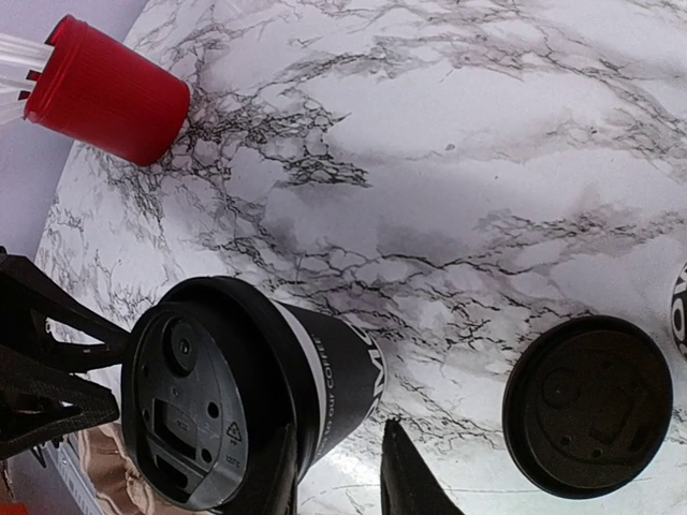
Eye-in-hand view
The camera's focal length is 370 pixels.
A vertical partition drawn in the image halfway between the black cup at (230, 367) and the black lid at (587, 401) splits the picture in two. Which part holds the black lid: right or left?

Right.

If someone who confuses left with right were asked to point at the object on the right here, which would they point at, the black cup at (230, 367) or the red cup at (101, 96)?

The red cup.

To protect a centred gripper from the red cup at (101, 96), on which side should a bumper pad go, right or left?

Left.

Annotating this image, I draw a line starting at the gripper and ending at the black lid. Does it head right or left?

Right.

